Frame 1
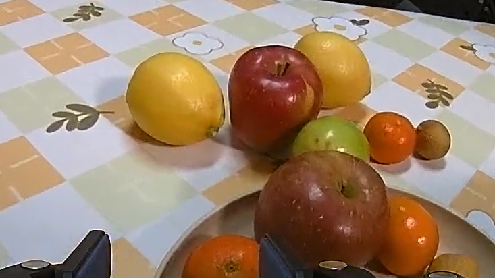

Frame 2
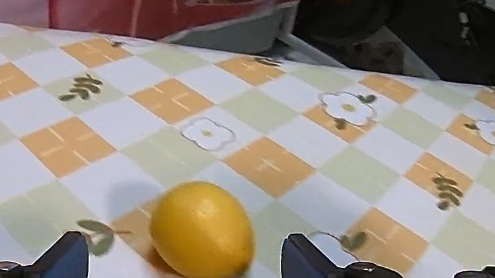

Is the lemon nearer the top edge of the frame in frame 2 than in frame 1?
No
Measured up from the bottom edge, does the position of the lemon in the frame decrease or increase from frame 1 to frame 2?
Decrease
